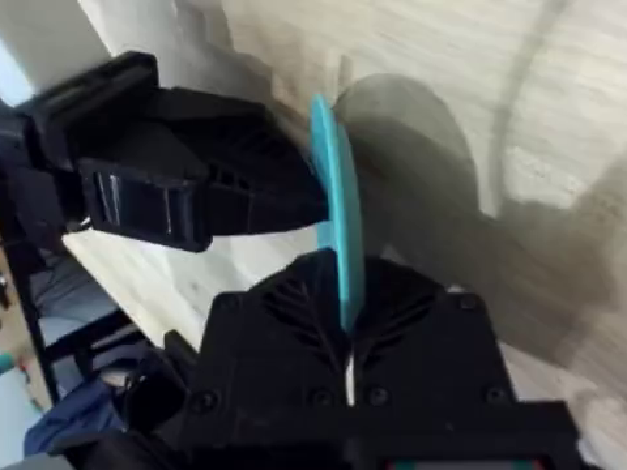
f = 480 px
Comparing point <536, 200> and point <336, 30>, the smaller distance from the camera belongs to point <536, 200>.
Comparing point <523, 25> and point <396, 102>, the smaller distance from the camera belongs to point <523, 25>.
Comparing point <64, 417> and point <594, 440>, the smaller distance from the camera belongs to point <594, 440>.
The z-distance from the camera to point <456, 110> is 18.0 centimeters.
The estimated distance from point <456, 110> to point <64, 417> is 183.6 centimeters.
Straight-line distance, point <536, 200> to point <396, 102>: 6.9 centimeters.
